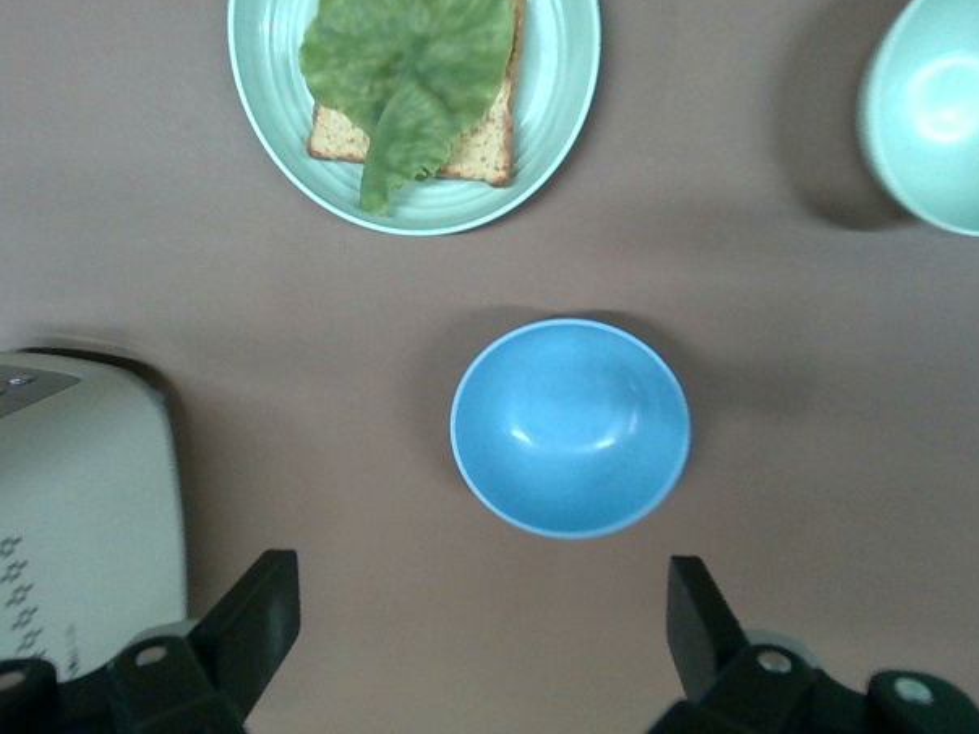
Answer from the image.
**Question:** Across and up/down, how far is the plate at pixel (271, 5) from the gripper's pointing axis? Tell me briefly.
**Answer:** Go 12.9 cm to the left and 23.6 cm up.

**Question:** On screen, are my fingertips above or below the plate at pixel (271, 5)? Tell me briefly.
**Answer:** In the photo, the fingertips are below the plate at pixel (271, 5).

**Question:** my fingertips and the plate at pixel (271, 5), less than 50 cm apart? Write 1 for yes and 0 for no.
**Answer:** 1

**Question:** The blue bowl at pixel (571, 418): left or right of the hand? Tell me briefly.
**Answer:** That's right.

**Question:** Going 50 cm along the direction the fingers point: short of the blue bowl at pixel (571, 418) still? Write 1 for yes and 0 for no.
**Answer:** 0

